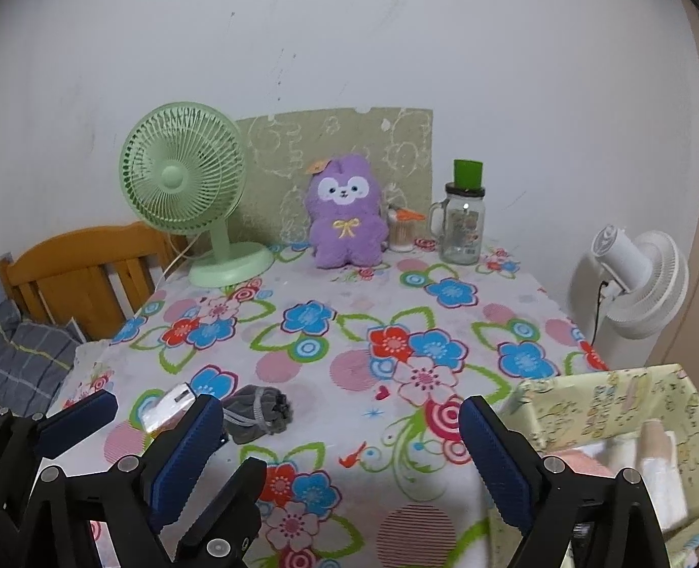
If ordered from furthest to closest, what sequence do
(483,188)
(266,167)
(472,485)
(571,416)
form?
(266,167), (483,188), (472,485), (571,416)

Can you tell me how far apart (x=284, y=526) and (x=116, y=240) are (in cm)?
74.9

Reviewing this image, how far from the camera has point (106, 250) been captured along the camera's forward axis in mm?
625

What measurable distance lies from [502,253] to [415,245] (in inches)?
7.23

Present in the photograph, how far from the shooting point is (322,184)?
1.800 feet

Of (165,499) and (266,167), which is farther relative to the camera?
(266,167)

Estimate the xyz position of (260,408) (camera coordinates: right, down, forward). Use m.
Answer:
(-0.075, 0.104, 0.241)

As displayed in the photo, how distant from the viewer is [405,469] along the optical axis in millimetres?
218

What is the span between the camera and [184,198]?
0.401m

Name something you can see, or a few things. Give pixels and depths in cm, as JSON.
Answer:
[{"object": "crumpled grey sock", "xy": [256, 412], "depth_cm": 23.9}, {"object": "purple plush toy", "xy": [347, 214], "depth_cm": 52.6}, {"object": "small printed packet", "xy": [168, 412], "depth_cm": 19.0}, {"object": "yellow-green fabric box", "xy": [596, 406], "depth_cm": 16.8}]

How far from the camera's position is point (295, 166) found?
0.601m

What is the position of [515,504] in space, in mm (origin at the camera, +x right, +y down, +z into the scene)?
(45, 57, 59)

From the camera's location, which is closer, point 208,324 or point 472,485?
point 472,485

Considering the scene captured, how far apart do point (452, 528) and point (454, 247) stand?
0.449m

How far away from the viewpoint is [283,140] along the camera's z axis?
0.575 metres

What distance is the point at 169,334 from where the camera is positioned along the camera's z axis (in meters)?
0.397

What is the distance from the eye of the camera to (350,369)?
328 mm

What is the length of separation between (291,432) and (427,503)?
0.445 ft
